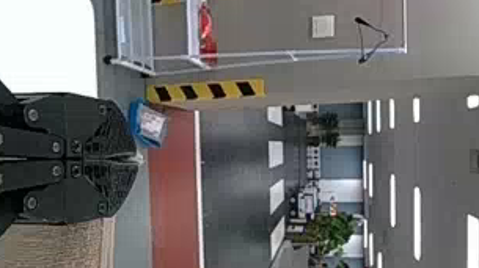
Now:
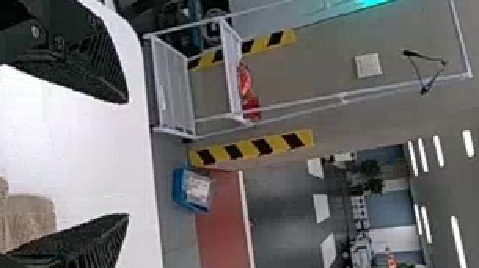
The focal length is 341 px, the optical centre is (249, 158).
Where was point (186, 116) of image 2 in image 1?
[145, 52]
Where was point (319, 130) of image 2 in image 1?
[271, 82]
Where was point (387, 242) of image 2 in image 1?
[333, 192]
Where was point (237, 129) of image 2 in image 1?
[194, 71]
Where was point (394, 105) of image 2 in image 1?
[340, 68]
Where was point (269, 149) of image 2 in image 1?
[222, 94]
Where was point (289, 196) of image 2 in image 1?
[245, 140]
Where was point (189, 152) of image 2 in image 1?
[146, 88]
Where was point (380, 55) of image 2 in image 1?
[336, 18]
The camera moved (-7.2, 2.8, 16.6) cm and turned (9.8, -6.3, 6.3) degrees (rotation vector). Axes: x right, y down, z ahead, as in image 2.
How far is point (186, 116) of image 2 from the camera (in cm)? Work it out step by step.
In image 1: (145, 52)
Lens distortion: small
Corrected for the turn = (145, 52) rotated by (-9.8, 6.3, -6.3) degrees = (180, 124)
Parallax in y = 124 - 116 = 8 px, too small to triangulate
Estimated depth ≈ 210.3 cm
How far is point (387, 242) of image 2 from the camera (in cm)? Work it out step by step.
In image 1: (333, 192)
Lens distortion: small
Corrected for the turn = (333, 192) rotated by (-9.8, 6.3, -6.3) degrees = (384, 242)
Parallax in x = 384 - 387 = -3 px, too small to triangulate
Estimated depth ≈ 1413.4 cm
